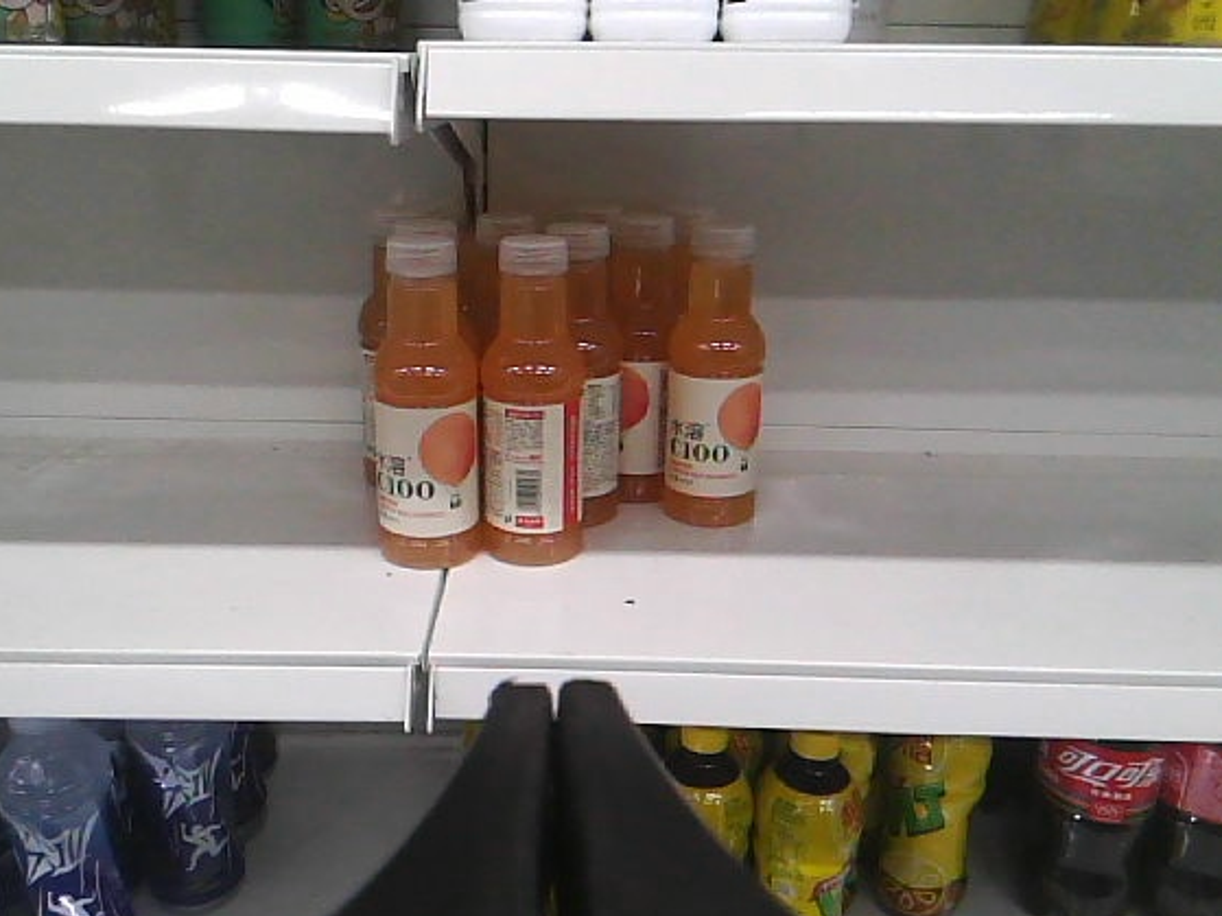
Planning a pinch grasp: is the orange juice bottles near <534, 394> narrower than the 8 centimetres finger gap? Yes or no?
yes
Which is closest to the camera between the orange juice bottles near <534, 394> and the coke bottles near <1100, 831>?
the orange juice bottles
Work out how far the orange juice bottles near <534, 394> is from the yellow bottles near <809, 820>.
31.3 centimetres
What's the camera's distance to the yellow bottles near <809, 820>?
67.1 centimetres
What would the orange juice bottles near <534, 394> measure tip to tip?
19.9 centimetres
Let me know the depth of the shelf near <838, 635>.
59.6 centimetres
